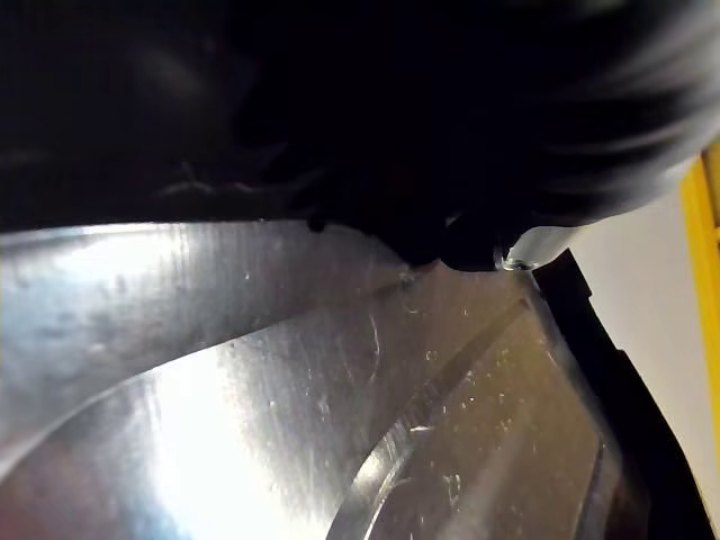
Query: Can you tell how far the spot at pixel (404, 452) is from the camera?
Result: 9.2 centimeters
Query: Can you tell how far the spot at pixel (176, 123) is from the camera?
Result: 7.1 centimeters
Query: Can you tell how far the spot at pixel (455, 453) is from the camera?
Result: 10.5 centimeters
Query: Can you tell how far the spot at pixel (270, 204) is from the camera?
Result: 8.7 centimeters
